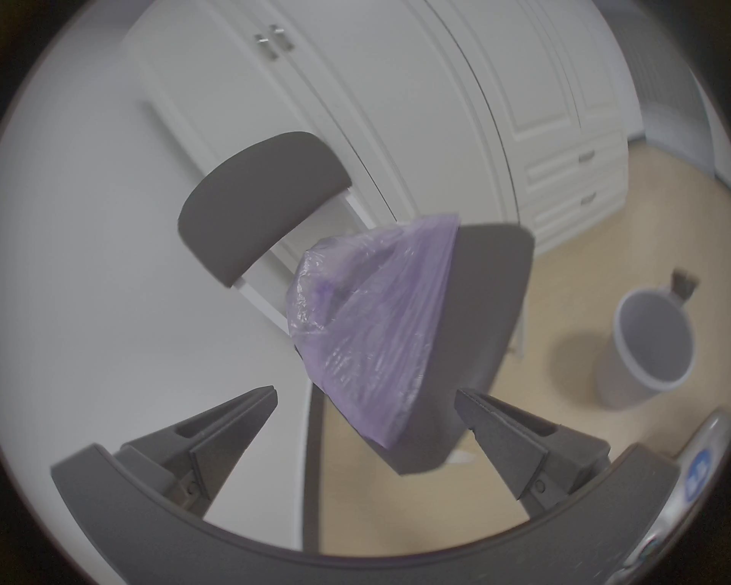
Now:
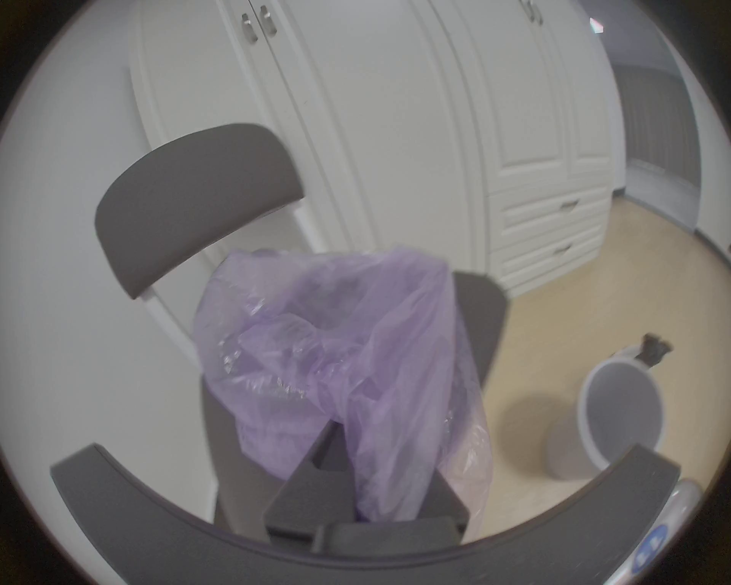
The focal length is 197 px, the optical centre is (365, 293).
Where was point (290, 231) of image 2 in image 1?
[344, 216]
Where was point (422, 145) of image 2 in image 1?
[442, 123]
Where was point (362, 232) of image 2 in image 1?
[404, 207]
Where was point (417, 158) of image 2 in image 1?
[440, 136]
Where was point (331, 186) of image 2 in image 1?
[372, 173]
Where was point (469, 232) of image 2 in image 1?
[497, 192]
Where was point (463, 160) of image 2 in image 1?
[480, 130]
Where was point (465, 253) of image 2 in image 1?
[497, 213]
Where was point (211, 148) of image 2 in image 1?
[271, 158]
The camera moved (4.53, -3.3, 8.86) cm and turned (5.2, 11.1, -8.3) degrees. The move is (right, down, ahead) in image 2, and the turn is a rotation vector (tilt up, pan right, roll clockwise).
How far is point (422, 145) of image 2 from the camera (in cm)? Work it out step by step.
Same point in image 1: (442, 123)
Lens distortion: too large to triangulate
Depth ≈ 38.3 cm
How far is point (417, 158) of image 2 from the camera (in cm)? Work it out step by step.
Same point in image 1: (440, 136)
Lens distortion: too large to triangulate
Depth ≈ 40.1 cm
